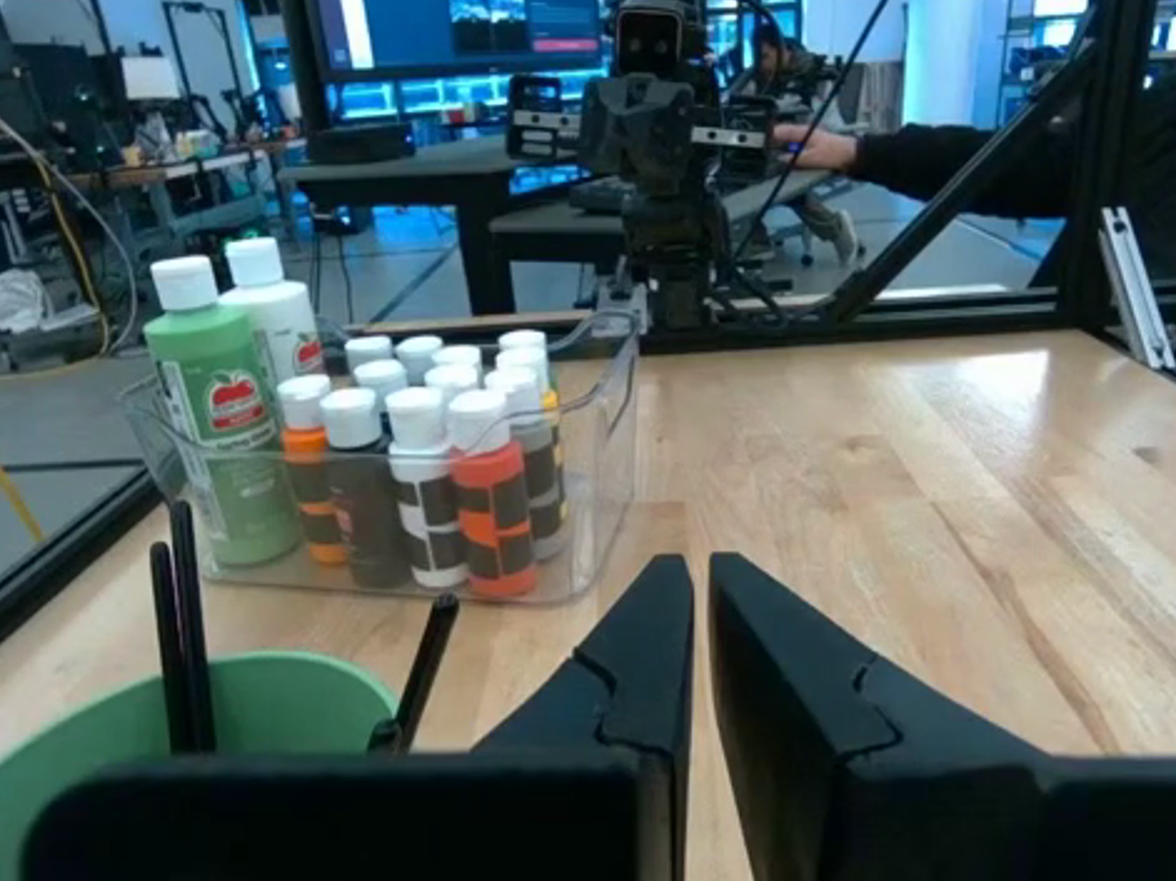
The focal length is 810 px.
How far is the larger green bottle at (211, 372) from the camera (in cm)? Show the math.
Real span ≈ 15.9 cm
Edge pixels: (180, 259), (263, 559)
Apparent span = √((263 - 180)² + (559 - 259)²) = 311 px
Depth = focal length × real span / apparent span = 810 × 15.9 / 311 = 41.4 cm
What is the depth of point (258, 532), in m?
0.425
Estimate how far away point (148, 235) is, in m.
3.849
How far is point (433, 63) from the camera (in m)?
1.230
